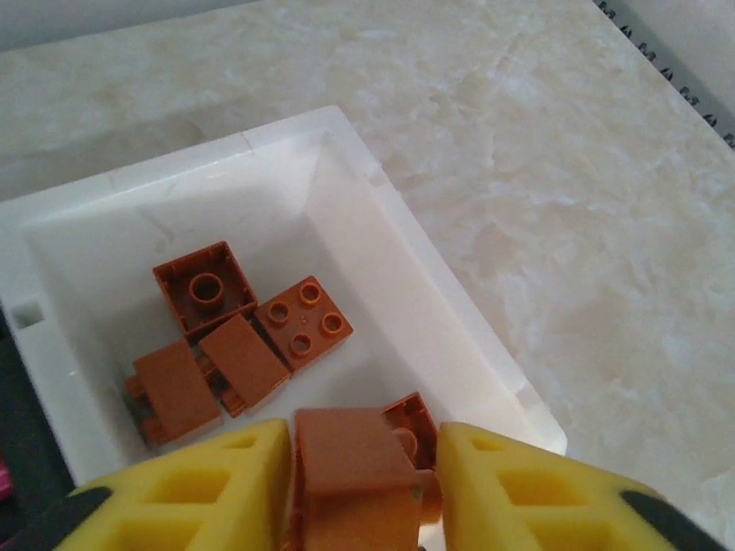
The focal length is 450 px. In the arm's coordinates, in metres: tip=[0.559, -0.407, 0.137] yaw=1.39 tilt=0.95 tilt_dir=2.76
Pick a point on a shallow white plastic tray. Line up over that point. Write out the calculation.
Shallow white plastic tray: at (428, 308)
Where the gripper would land: (363, 444)
Offset right in the picture ≈ 0.034 m
Offset up in the picture ≈ 0.051 m
Picture right, in the arm's axes = (cos(yaw), sin(yaw)) = (cos(1.39), sin(1.39)) = (0.180, 0.984)
Picture up, in the arm's axes = (-sin(yaw), cos(yaw)) = (-0.984, 0.180)
Move = offset right × picture right + offset up × picture up = 0.034 × (0.180, 0.984) + 0.051 × (-0.984, 0.180) = (-0.044, 0.043) m
Goal = tip + move = (0.559, -0.407) + (-0.044, 0.043) = (0.515, -0.364) m
Distance to move = √((-0.044)² + 0.043²) = 0.062 m
Lined up to begin with (within 0.02 m)? 0.062 ≥ 0.02, so no
